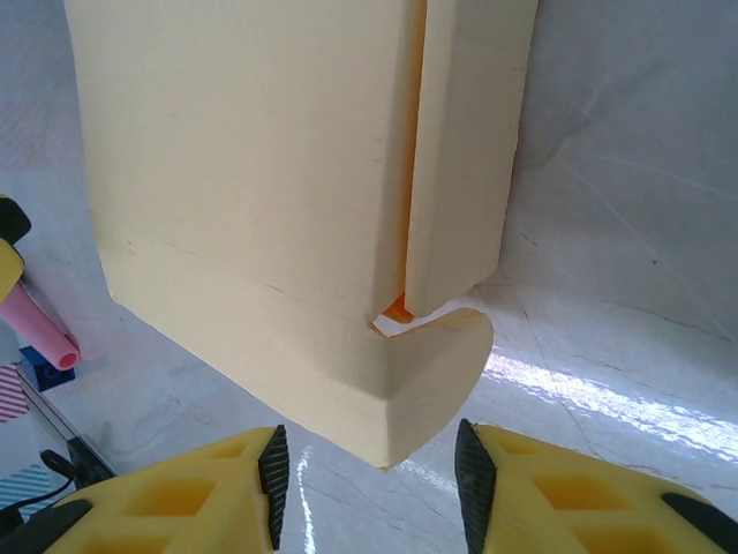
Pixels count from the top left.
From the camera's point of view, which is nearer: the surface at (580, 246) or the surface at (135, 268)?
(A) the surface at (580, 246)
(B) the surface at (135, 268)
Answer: (A)
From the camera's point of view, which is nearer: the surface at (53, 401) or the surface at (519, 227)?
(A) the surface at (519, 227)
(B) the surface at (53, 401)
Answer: (A)
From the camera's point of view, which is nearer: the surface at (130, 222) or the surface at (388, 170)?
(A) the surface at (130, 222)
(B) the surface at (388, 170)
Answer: (B)
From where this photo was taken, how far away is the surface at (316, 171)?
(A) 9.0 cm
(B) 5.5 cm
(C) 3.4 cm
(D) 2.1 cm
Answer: (A)
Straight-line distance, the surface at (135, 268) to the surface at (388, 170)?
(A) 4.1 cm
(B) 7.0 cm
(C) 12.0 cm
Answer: (C)
